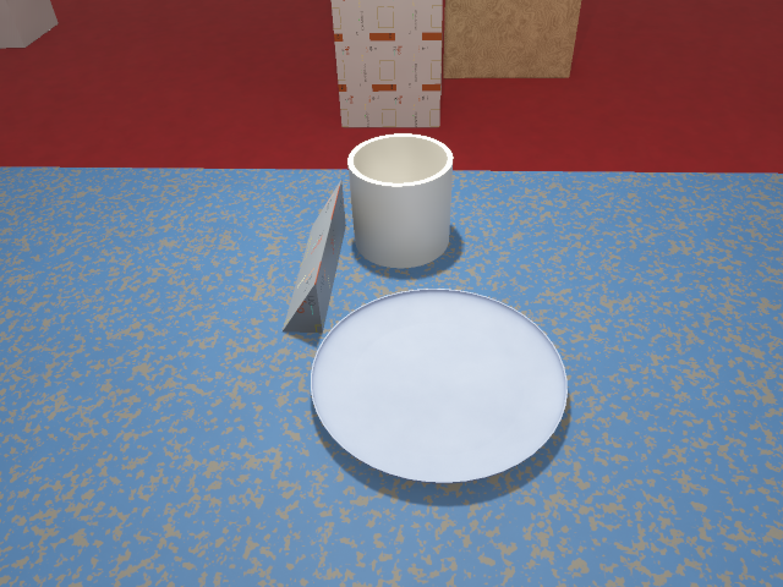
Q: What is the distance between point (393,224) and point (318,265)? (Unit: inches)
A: 3.2
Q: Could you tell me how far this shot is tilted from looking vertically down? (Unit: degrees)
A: 49
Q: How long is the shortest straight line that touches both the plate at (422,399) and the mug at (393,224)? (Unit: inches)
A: 1.9
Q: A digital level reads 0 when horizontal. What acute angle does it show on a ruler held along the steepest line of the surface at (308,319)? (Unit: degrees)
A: 90
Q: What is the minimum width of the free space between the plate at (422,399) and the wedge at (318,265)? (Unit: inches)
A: 0.5
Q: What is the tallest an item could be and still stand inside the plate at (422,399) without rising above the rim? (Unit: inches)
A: 0.5
